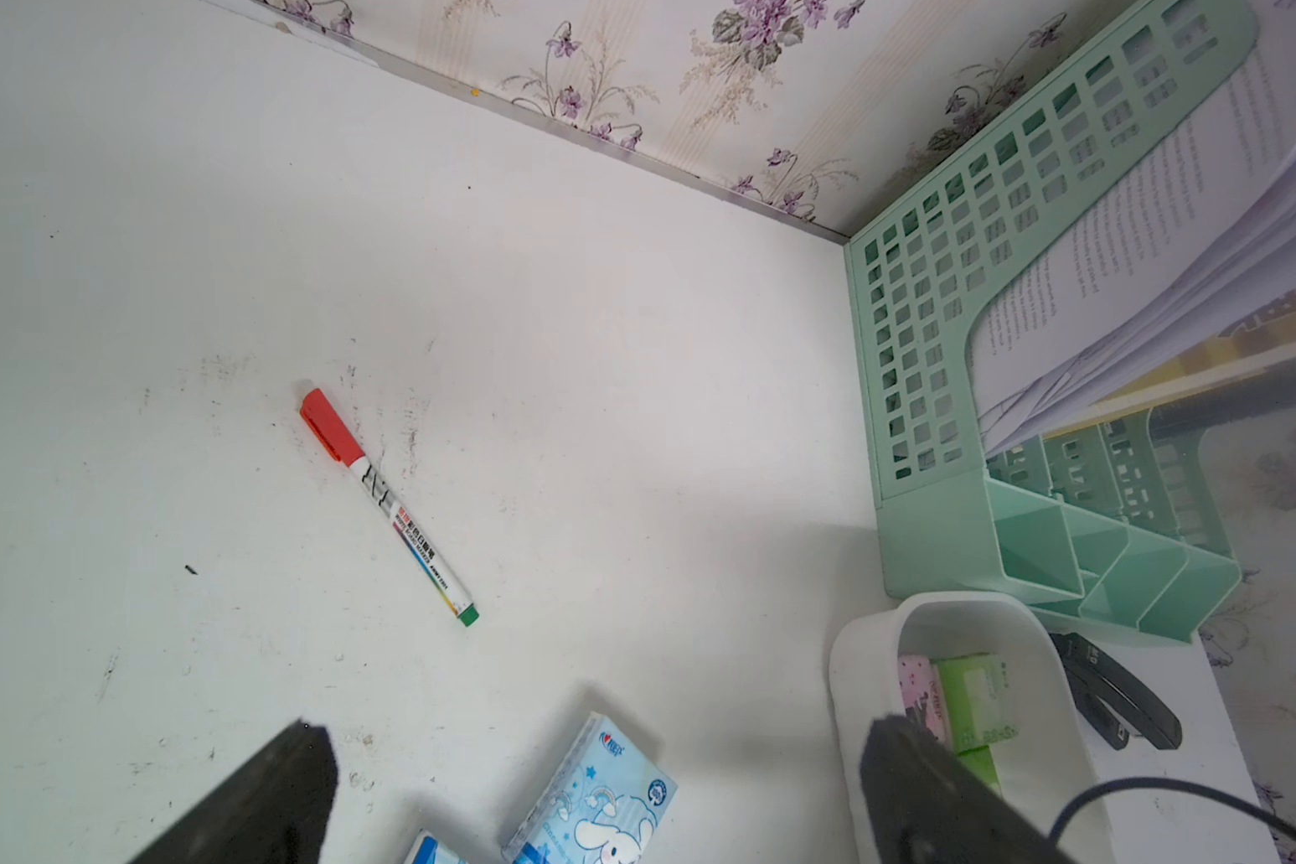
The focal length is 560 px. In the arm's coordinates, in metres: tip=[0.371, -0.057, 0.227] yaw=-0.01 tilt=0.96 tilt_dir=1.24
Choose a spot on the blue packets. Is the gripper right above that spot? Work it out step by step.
Blue packets: pixel (591, 810)
Where the gripper would land: (418, 713)
Error right in the image ≈ 0.081 m
Error up in the image ≈ -0.040 m
Image right, in the arm's axes = (cos(yaw), sin(yaw)) = (cos(-0.01), sin(-0.01)) = (1.000, -0.010)
Image up, in the arm's axes = (-sin(yaw), cos(yaw)) = (0.010, 1.000)
Move = error right × image right + error up × image up = 0.081 × (1.000, -0.010) + (-0.040) × (0.010, 1.000) = (0.081, -0.041) m
Target = tip + move = (0.371, -0.057) + (0.081, -0.041) = (0.452, -0.098) m
Length of the move = √(0.081² + (-0.041)²) = 0.091 m
Lined up (within 0.02 m)? 0.091 ≥ 0.02, so no
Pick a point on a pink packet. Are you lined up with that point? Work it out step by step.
Pink packet: pixel (923, 698)
Where the gripper would land: (418, 713)
Error right in the image ≈ 0.313 m
Error up in the image ≈ 0.005 m
Image right, in the arm's axes = (cos(yaw), sin(yaw)) = (cos(-0.01), sin(-0.01)) = (1.000, -0.010)
Image up, in the arm's axes = (-sin(yaw), cos(yaw)) = (0.010, 1.000)
Move = error right × image right + error up × image up = 0.313 × (1.000, -0.010) + 0.005 × (0.010, 1.000) = (0.313, 0.002) m
Target = tip + move = (0.371, -0.057) + (0.313, 0.002) = (0.684, -0.055) m
Length of the move = √(0.313² + 0.002²) = 0.313 m
Lined up (within 0.02 m)? 0.313 ≥ 0.02, so no
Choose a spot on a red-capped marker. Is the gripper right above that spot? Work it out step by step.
Red-capped marker: pixel (386, 504)
Where the gripper would land: (418, 713)
Error right in the image ≈ -0.029 m
Error up in the image ≈ 0.093 m
Image right, in the arm's axes = (cos(yaw), sin(yaw)) = (cos(-0.01), sin(-0.01)) = (1.000, -0.010)
Image up, in the arm's axes = (-sin(yaw), cos(yaw)) = (0.010, 1.000)
Move = error right × image right + error up × image up = -0.029 × (1.000, -0.010) + 0.093 × (0.010, 1.000) = (-0.028, 0.093) m
Target = tip + move = (0.371, -0.057) + (-0.028, 0.093) = (0.343, 0.036) m
Length of the move = √((-0.028)² + 0.093²) = 0.097 m
Lined up (within 0.02 m)? 0.097 ≥ 0.02, so no
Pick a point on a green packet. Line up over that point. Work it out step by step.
Green packet: pixel (978, 698)
Where the gripper would land: (418, 713)
Error right in the image ≈ 0.361 m
Error up in the image ≈ 0.005 m
Image right, in the arm's axes = (cos(yaw), sin(yaw)) = (cos(-0.01), sin(-0.01)) = (1.000, -0.010)
Image up, in the arm's axes = (-sin(yaw), cos(yaw)) = (0.010, 1.000)
Move = error right × image right + error up × image up = 0.361 × (1.000, -0.010) + 0.005 × (0.010, 1.000) = (0.361, 0.001) m
Target = tip + move = (0.371, -0.057) + (0.361, 0.001) = (0.732, -0.056) m
Length of the move = √(0.361² + 0.001²) = 0.361 m
Lined up already (within 0.02 m)? 0.361 ≥ 0.02, so no
